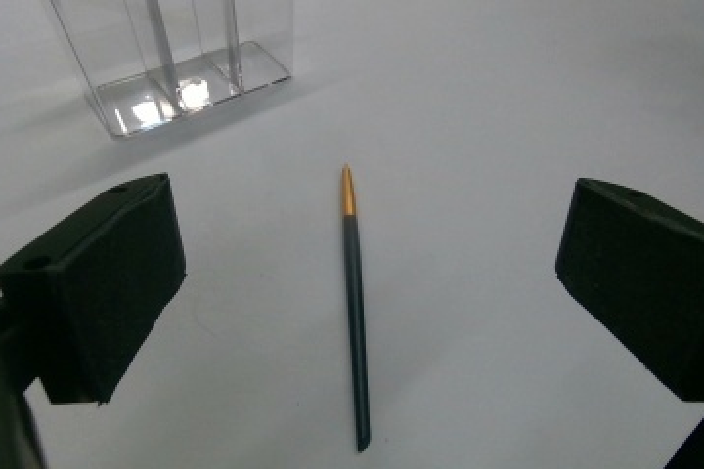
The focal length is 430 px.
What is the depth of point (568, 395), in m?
0.179
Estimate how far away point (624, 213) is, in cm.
7.5
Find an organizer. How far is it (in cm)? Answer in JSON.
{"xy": [171, 55], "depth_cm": 23.0}
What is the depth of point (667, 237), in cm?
6.7
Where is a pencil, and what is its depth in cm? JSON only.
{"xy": [351, 210], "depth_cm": 22.5}
